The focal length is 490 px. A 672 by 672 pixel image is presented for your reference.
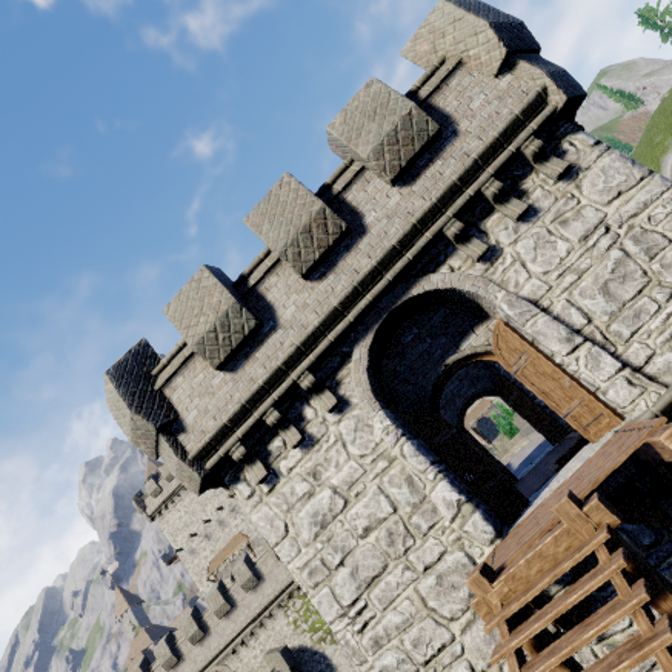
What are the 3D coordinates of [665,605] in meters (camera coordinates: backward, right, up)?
(-5.21, 3.29, -2.71)

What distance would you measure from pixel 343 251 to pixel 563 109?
4.71 metres

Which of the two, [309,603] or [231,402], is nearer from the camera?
[231,402]

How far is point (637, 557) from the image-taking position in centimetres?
545

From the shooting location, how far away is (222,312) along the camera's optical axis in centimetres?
974

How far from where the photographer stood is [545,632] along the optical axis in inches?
233

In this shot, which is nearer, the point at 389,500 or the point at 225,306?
the point at 389,500

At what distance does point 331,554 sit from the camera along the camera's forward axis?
29.9 ft

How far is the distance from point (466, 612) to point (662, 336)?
550cm

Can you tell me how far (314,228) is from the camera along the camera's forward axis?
9.58 metres

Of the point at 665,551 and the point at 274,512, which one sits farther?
the point at 274,512

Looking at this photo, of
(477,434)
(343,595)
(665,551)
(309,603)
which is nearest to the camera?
(665,551)

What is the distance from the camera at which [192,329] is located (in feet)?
32.3

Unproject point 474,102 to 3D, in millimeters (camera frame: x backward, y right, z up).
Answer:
(-9593, 2604, 4477)

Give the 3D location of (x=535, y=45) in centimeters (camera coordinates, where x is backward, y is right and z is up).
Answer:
(-992, 387, 571)

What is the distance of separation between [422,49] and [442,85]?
1.10m

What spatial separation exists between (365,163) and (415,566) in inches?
297

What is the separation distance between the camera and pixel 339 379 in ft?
32.0

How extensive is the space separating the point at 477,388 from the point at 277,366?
956 cm

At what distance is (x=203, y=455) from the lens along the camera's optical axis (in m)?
9.83

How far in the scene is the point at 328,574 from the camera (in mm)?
9043

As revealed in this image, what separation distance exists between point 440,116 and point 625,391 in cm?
598

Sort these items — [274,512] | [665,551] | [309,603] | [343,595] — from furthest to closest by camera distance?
[309,603] → [274,512] → [343,595] → [665,551]
